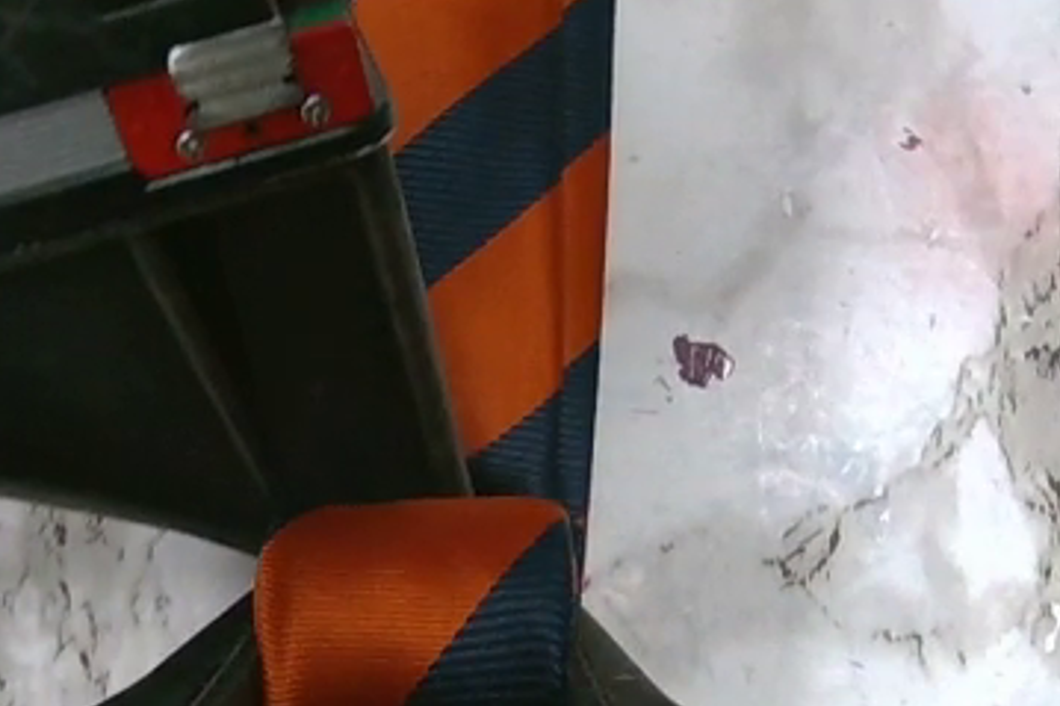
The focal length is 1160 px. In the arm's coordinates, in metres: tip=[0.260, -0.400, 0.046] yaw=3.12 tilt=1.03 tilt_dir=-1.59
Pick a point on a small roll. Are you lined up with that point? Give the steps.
Small roll: at (417, 686)
Spot straight below the gripper: (410, 635)
Gap right in the picture ≈ 0.002 m
Gap up in the picture ≈ -0.006 m
Picture right, in the arm's axes = (cos(yaw), sin(yaw)) = (cos(3.12), sin(3.12)) = (-1.000, 0.022)
Picture up, in the arm's axes = (-sin(yaw), cos(yaw)) = (-0.022, -1.000)
Move = gap right × picture right + gap up × picture up = 0.002 × (-1.000, 0.022) + (-0.006) × (-0.022, -1.000) = (-0.002, 0.006) m
New position = tip + move = (0.260, -0.400) + (-0.002, 0.006) = (0.258, -0.394) m
Length of the move = √((-0.002)² + 0.006²) = 0.006 m
Lined up (within 0.02 m)? 0.006 < 0.02, so yes
